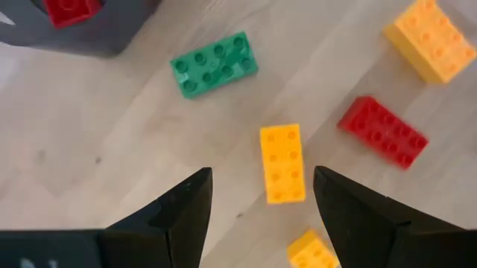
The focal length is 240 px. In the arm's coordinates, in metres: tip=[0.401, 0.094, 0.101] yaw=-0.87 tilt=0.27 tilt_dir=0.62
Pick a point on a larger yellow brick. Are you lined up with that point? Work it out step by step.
Larger yellow brick: pixel (431, 39)
Spot straight below the gripper: (249, 149)
Offset right in the image ≈ 0.137 m
Offset up in the image ≈ 0.086 m
Image right, in the arm's axes = (cos(yaw), sin(yaw)) = (cos(-0.87), sin(-0.87)) = (0.645, -0.764)
Image up, in the arm's axes = (-sin(yaw), cos(yaw)) = (0.764, 0.645)
Move = offset right × image right + offset up × image up = 0.137 × (0.645, -0.764) + 0.086 × (0.764, 0.645) = (0.154, -0.049) m
Target = tip + move = (0.401, 0.094) + (0.154, -0.049) = (0.555, 0.045) m
Length of the move = √(0.154² + (-0.049)²) = 0.162 m
Lined up (within 0.02 m)? 0.162 ≥ 0.02, so no
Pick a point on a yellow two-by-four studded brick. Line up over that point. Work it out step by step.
Yellow two-by-four studded brick: pixel (282, 163)
Spot straight below the gripper: (249, 149)
Offset right in the image ≈ 0.026 m
Offset up in the image ≈ -0.008 m
Image right, in the arm's axes = (cos(yaw), sin(yaw)) = (cos(-0.87), sin(-0.87)) = (0.645, -0.764)
Image up, in the arm's axes = (-sin(yaw), cos(yaw)) = (0.764, 0.645)
Move = offset right × image right + offset up × image up = 0.026 × (0.645, -0.764) + (-0.008) × (0.764, 0.645) = (0.011, -0.025) m
Target = tip + move = (0.401, 0.094) + (0.011, -0.025) = (0.412, 0.069) m
Length of the move = √(0.011² + (-0.025)²) = 0.027 m
Lined up before moving (within 0.02 m)? 0.027 ≥ 0.02, so no
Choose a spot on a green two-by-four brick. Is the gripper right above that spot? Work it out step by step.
Green two-by-four brick: pixel (214, 64)
Spot straight below the gripper: (249, 149)
Offset right in the image ≈ -0.028 m
Offset up in the image ≈ 0.068 m
Image right, in the arm's axes = (cos(yaw), sin(yaw)) = (cos(-0.87), sin(-0.87)) = (0.645, -0.764)
Image up, in the arm's axes = (-sin(yaw), cos(yaw)) = (0.764, 0.645)
Move = offset right × image right + offset up × image up = -0.028 × (0.645, -0.764) + 0.068 × (0.764, 0.645) = (0.034, 0.065) m
Target = tip + move = (0.401, 0.094) + (0.034, 0.065) = (0.435, 0.159) m
Length of the move = √(0.034² + 0.065²) = 0.073 m
Lined up (within 0.02 m)? 0.073 ≥ 0.02, so no
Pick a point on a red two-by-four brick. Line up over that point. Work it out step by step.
Red two-by-four brick: pixel (382, 130)
Spot straight below the gripper: (249, 149)
Offset right in the image ≈ 0.106 m
Offset up in the image ≈ 0.017 m
Image right, in the arm's axes = (cos(yaw), sin(yaw)) = (cos(-0.87), sin(-0.87)) = (0.645, -0.764)
Image up, in the arm's axes = (-sin(yaw), cos(yaw)) = (0.764, 0.645)
Move = offset right × image right + offset up × image up = 0.106 × (0.645, -0.764) + 0.017 × (0.764, 0.645) = (0.081, -0.070) m
Target = tip + move = (0.401, 0.094) + (0.081, -0.070) = (0.482, 0.024) m
Length of the move = √(0.081² + (-0.070)²) = 0.107 m
Lined up before moving (within 0.02 m)? 0.107 ≥ 0.02, so no
